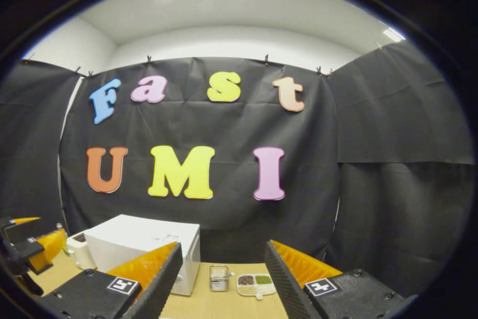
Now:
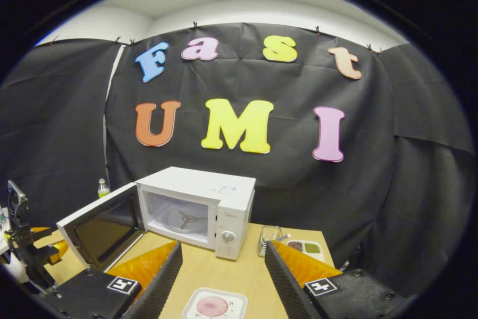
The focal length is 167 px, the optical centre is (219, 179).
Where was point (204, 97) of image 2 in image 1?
[150, 143]
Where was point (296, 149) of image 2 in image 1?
[237, 192]
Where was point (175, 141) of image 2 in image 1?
[124, 188]
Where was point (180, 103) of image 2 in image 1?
[127, 149]
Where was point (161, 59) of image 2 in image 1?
[113, 99]
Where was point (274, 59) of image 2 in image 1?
[217, 100]
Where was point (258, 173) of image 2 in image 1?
[203, 217]
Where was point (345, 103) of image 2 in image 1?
[286, 139]
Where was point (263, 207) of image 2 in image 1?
[211, 248]
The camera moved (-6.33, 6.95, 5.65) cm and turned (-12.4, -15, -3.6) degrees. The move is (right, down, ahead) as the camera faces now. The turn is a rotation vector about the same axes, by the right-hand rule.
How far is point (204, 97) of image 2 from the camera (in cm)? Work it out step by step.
Match in image 1: (150, 143)
Lens distortion: too large to triangulate
Estimated depth ≈ 81.1 cm
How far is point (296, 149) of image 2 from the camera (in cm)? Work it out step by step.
Match in image 1: (237, 192)
Lens distortion: too large to triangulate
Estimated depth ≈ 75.4 cm
